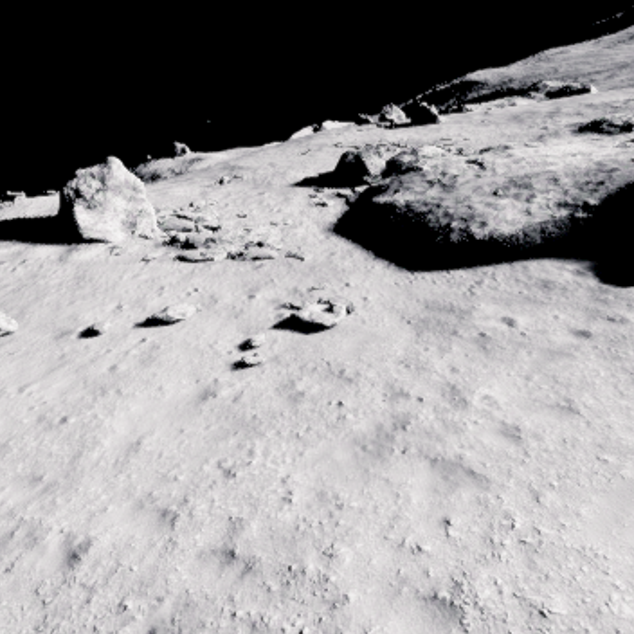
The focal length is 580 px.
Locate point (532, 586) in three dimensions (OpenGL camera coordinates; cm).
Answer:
(217, -263, -583)

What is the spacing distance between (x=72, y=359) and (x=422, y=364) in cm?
804

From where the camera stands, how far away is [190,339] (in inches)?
579

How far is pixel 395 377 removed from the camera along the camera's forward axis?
11.2m

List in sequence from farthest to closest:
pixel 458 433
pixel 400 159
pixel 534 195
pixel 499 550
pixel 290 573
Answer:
pixel 400 159 > pixel 534 195 > pixel 458 433 > pixel 290 573 > pixel 499 550

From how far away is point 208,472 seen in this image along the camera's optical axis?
30.7 ft

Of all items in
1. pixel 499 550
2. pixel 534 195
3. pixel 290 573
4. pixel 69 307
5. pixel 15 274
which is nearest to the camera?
pixel 499 550

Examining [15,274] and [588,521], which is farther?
[15,274]

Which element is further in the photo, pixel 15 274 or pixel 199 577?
pixel 15 274

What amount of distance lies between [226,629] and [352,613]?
129cm

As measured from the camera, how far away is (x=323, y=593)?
6533 millimetres

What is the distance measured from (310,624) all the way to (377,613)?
67 centimetres

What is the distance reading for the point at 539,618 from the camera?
18.0ft

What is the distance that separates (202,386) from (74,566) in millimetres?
4746

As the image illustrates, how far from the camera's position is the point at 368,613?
20.0 ft

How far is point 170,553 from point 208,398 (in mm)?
4255

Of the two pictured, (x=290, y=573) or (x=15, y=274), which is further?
(x=15, y=274)

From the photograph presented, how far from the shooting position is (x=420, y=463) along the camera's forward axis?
27.3 feet

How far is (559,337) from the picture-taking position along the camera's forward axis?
37.7ft

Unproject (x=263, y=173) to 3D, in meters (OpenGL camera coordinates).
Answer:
(-3.22, 9.32, -37.07)

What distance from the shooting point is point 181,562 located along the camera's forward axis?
7.63 metres

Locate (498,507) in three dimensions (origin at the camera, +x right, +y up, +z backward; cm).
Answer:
(223, -226, -706)

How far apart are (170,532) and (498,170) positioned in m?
19.7
